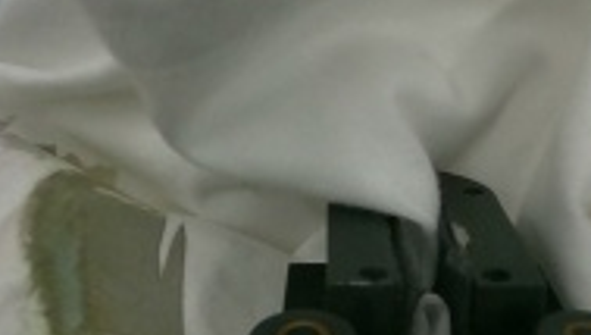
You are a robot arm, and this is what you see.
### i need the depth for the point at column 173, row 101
12 cm

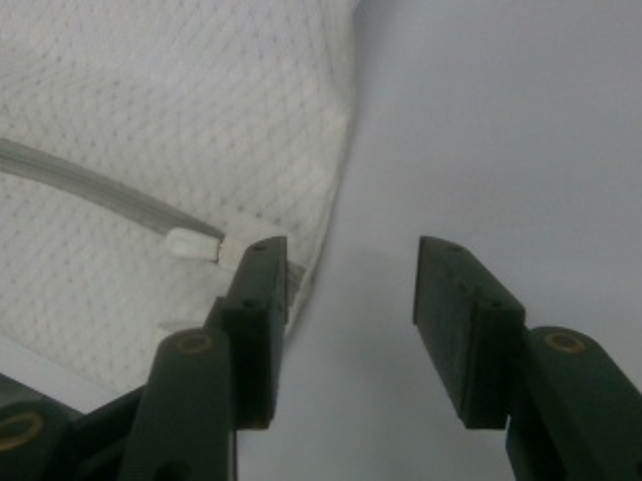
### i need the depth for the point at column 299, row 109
15 cm

